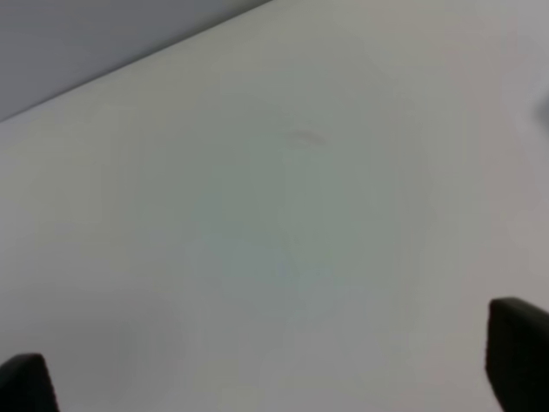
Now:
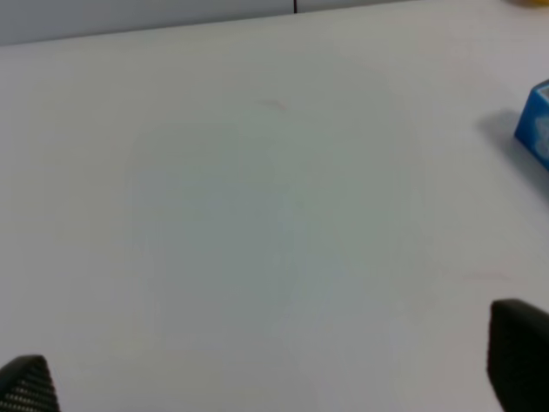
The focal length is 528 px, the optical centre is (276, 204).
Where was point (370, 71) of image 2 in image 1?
[403, 67]
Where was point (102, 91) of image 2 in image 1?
[127, 167]
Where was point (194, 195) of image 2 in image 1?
[259, 286]
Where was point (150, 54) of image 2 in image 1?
[157, 101]
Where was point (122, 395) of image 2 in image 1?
out of view
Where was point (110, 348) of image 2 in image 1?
out of view
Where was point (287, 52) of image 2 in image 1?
[303, 60]
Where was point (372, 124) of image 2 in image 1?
[422, 147]
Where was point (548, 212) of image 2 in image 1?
out of view
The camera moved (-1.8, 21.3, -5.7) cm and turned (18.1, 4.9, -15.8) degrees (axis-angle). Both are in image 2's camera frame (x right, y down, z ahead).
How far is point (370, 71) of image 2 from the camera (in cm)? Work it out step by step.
In image 1: (403, 67)
Lens distortion: small
Corrected for the turn = (403, 67) rotated by (-18.1, -4.9, 15.8) degrees = (363, 268)
Parallax in y = 268 - 71 = 197 px
Pixels from centre = 268 - 204 = 64 px
Depth = (focal length × move down - pixels from centre × move ahead) / parallax = (528 × 21.3 - 64 × (-5.7)) / 197 = (11246.4 - (-364.8)) / 197 = 11611.2 / 197 = 58.9 cm
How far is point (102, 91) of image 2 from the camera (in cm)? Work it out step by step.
In image 1: (127, 167)
Lens distortion: small
Corrected for the turn = (127, 167) rotated by (-18.1, -4.9, 15.8) degrees = (67, 287)
Parallax in y = 287 - 91 = 196 px
Pixels from centre = 287 - 204 = 83 px
Depth = (focal length × move down - pixels from centre × move ahead) / parallax = (528 × 21.3 - 83 × (-5.7)) / 196 = (11246.4 - (-473.1)) / 196 = 11719.5 / 196 = 59.8 cm
